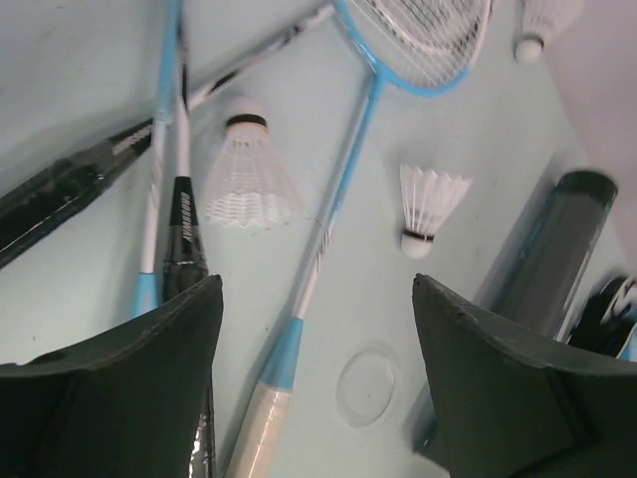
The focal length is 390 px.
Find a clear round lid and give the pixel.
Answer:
(367, 386)

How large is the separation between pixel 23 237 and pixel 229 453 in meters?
0.177

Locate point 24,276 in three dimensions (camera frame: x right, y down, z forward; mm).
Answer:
(-150, 17, 194)

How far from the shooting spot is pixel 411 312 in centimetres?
35.6

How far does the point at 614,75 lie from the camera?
46.1 centimetres

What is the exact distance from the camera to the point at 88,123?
0.205 m

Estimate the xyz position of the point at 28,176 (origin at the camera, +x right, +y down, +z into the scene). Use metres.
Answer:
(-0.146, -0.032, 0.191)

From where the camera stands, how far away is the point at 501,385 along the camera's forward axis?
0.078 meters

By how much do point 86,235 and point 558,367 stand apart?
0.221 m

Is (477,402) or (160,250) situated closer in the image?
(477,402)

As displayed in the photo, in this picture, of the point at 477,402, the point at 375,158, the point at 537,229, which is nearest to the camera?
the point at 477,402

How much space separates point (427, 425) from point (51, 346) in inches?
12.66

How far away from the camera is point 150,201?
0.684 feet

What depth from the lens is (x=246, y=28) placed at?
0.255 m

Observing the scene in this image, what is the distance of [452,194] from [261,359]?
0.191 m

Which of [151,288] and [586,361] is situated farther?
[151,288]

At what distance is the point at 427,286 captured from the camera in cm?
13.3

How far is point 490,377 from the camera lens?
0.082 metres
